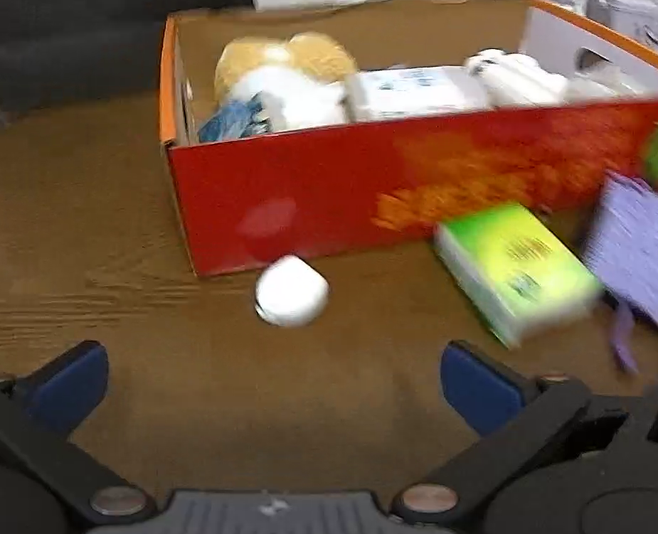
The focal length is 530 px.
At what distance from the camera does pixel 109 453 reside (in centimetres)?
17.2

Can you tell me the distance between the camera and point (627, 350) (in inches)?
8.00

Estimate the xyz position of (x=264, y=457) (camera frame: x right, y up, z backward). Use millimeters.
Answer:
(-21, -66, -175)

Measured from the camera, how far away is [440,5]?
405mm

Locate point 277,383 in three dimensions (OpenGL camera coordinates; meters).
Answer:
(-0.019, -0.045, -0.199)

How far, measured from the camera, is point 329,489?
165 millimetres

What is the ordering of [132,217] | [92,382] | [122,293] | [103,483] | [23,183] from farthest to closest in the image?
[23,183]
[132,217]
[122,293]
[92,382]
[103,483]

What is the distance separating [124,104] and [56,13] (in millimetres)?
103

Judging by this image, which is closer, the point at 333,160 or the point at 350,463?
the point at 350,463

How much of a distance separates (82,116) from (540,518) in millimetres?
433

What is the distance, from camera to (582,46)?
14.76 inches

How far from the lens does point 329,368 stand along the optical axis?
20.4 centimetres

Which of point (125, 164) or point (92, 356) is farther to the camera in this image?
point (125, 164)

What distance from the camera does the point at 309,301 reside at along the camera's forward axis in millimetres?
218

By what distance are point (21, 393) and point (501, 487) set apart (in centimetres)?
9.1

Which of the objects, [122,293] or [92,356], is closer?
[92,356]

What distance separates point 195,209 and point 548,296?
15.1 centimetres

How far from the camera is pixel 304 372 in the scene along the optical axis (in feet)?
0.67

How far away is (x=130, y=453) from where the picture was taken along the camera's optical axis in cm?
17.3

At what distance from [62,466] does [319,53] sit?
33.1 cm

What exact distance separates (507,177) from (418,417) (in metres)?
0.13

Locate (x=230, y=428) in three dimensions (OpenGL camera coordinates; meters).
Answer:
(-0.034, -0.059, -0.183)

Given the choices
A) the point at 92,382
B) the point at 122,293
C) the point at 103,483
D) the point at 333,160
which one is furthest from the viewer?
the point at 122,293
